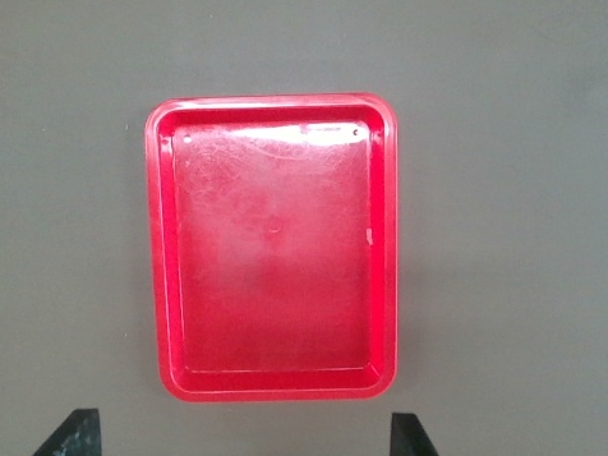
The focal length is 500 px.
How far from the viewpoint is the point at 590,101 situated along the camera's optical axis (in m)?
0.563

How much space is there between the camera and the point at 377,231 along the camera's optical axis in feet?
1.841

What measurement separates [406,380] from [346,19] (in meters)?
0.417

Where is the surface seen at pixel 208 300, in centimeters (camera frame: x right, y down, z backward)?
(-11.1, 8.5, -57.0)

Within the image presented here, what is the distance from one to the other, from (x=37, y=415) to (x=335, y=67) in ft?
1.778

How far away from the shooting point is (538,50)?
1.823 feet

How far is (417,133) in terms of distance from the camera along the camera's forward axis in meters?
0.560

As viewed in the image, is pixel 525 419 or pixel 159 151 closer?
pixel 159 151

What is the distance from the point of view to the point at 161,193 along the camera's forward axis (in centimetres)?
53.3

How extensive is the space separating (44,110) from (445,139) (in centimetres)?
45.1

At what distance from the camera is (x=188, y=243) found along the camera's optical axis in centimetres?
56.2

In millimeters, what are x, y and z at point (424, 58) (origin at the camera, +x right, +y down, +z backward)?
(132, -186, -552)

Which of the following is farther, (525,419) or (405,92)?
(525,419)

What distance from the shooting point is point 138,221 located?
22.02 inches

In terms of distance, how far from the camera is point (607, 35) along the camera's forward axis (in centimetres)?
55.7

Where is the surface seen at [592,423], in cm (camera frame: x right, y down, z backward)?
(34.8, 23.7, -60.0)

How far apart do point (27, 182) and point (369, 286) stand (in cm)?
41.1

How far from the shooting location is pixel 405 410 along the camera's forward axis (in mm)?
591

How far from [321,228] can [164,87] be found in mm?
235
